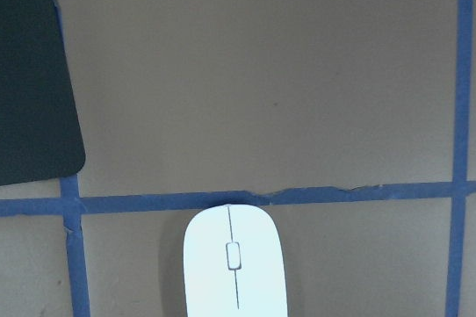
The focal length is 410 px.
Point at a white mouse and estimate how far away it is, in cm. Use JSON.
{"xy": [232, 259], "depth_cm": 23.1}
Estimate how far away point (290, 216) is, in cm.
25.3
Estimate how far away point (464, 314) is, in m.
0.279
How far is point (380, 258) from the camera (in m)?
0.265
